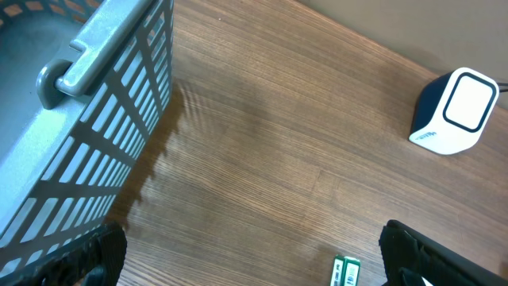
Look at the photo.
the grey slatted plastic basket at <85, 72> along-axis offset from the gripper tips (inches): 1.4
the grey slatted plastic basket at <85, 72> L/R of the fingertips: left
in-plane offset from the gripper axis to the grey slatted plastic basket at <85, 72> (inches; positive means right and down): [-2.7, -2.1]
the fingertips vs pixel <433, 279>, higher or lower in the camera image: higher
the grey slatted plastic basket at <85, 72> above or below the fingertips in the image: above
